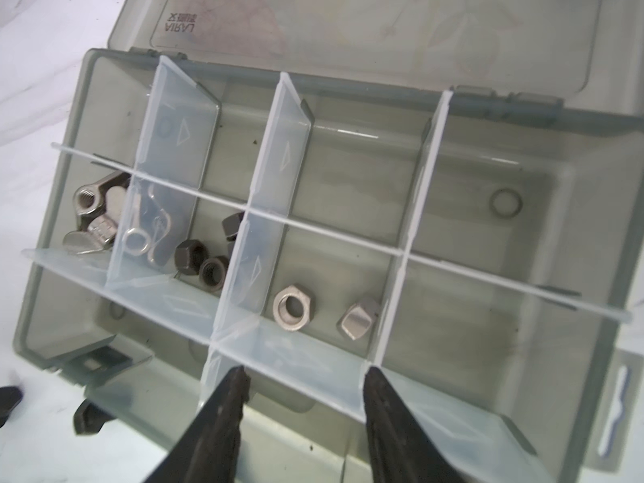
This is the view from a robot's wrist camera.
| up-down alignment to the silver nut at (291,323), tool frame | down by 3.6 centimeters |
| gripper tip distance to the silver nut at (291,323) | 7.1 centimeters |
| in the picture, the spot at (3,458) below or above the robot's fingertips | below |
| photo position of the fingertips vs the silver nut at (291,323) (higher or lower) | lower |
